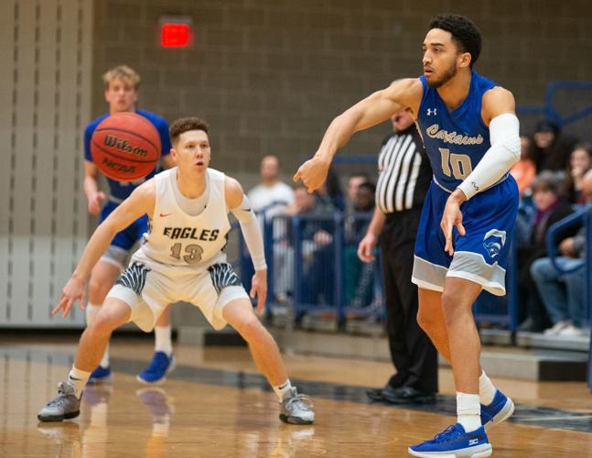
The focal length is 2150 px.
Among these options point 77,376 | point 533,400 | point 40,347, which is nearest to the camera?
point 77,376

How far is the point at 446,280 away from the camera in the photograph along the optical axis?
28.7 feet

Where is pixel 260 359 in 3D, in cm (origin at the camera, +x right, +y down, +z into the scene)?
(-18, 64, 1060)

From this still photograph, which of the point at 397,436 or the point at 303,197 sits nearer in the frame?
the point at 397,436

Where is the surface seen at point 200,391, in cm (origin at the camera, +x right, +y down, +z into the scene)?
(-59, 101, 1341)

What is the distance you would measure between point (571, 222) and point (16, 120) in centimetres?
909

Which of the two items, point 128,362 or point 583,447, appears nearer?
point 583,447

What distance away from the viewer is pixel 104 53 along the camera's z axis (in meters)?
24.0

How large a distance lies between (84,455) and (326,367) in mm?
9190

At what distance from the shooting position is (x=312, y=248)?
20.3m

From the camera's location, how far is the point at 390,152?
42.3 feet

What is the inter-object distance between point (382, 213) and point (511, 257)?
415 centimetres

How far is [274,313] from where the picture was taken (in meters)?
21.8

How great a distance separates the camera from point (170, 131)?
430 inches

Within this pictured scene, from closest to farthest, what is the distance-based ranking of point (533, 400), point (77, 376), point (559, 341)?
point (77, 376)
point (533, 400)
point (559, 341)

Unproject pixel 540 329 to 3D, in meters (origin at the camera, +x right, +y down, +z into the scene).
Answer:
(1.93, 0.79, 17.02)

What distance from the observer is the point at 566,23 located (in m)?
25.9

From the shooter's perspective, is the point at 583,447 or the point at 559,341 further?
the point at 559,341

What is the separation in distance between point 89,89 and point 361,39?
336 cm

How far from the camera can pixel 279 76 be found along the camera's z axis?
24.9m

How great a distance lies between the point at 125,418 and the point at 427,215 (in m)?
2.19

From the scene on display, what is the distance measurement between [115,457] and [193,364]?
9.68 m

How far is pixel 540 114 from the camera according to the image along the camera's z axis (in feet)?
77.6
